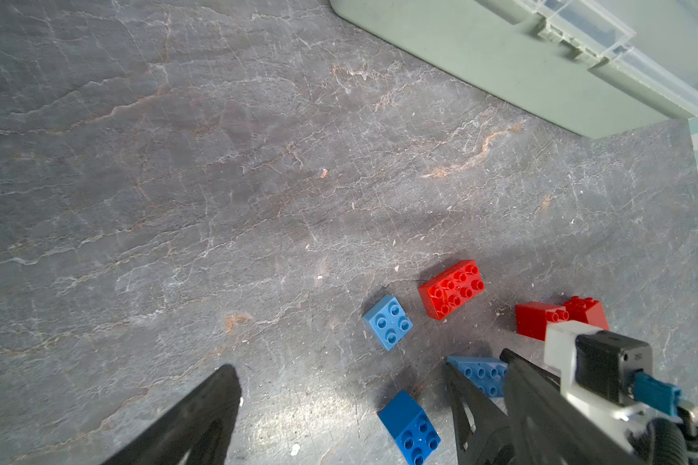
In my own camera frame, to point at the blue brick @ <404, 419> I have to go down.
